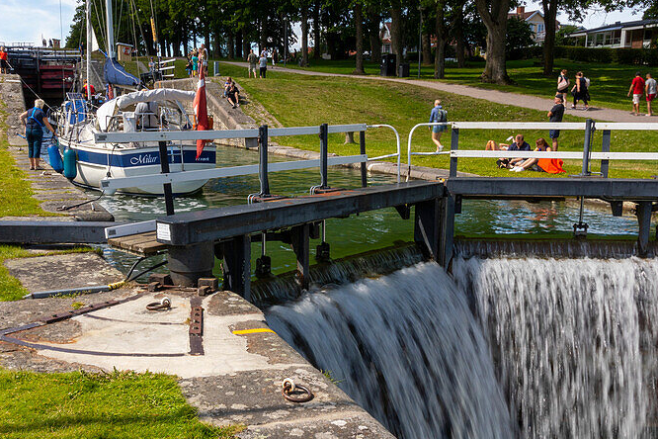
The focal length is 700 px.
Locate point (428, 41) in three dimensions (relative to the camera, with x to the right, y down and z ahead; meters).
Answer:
(9.18, -16.66, 66.89)

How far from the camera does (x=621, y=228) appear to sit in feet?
46.2

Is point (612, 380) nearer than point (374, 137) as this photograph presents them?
Yes

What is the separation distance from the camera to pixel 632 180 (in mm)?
11361

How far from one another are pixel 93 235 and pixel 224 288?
1796 millimetres

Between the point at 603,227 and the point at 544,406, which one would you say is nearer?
the point at 544,406

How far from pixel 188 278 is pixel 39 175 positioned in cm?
1250

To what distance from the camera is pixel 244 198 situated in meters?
17.3

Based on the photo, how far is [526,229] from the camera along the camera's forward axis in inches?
544

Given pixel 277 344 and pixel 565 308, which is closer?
pixel 277 344

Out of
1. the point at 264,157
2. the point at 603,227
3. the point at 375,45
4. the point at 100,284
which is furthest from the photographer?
the point at 375,45

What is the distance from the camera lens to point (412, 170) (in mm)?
17363

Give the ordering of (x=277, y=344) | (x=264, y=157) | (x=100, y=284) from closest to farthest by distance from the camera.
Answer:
1. (x=277, y=344)
2. (x=100, y=284)
3. (x=264, y=157)

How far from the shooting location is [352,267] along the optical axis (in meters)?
9.63

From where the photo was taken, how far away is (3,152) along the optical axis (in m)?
22.7

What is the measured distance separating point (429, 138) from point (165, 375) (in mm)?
23826

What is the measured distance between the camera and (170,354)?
16.9 ft

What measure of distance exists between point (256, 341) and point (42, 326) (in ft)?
6.09

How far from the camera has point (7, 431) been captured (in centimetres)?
393

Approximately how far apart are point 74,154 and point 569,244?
41.2ft

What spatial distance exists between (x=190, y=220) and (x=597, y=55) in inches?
2555

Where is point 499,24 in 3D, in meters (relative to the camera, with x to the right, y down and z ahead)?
(8.80, -10.13, 37.48)

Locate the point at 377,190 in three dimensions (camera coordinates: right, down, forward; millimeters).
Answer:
(697, -419, 10268)
